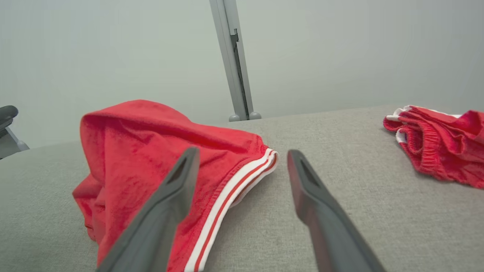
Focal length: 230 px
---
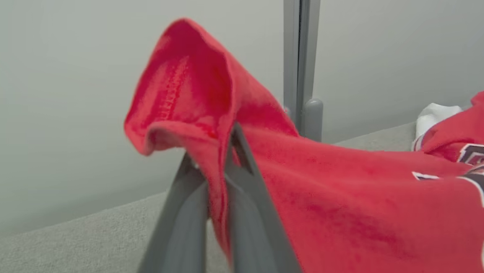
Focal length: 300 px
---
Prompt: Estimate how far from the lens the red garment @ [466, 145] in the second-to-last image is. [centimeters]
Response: 20.9 cm.

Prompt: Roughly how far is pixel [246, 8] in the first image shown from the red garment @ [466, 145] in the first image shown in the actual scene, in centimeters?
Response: 55.2 cm.

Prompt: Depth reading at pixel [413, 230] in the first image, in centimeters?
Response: 19.2 cm.

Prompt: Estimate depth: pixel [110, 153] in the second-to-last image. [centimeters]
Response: 19.0 cm.

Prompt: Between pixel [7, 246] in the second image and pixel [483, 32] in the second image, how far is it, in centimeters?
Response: 82.7 cm.

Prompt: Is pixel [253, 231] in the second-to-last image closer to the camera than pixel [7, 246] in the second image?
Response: Yes.

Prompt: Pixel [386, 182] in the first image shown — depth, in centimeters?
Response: 24.3 cm.

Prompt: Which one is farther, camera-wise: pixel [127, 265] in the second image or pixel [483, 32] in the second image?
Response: Pixel [483, 32] in the second image.

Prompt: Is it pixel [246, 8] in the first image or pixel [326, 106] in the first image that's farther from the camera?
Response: Pixel [326, 106] in the first image.

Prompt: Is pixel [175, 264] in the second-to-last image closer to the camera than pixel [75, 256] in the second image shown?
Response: Yes.

